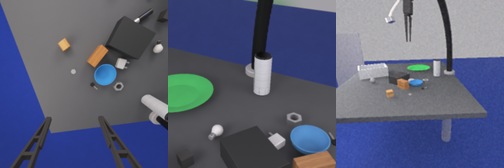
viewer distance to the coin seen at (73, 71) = 15.5 inches.
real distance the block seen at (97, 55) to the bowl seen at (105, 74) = 4.4 inches.
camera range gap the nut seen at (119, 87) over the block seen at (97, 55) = 3.9 inches.
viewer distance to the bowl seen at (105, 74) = 16.1 inches.
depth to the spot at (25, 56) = 14.0 inches.
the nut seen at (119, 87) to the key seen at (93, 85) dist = 4.9 inches.
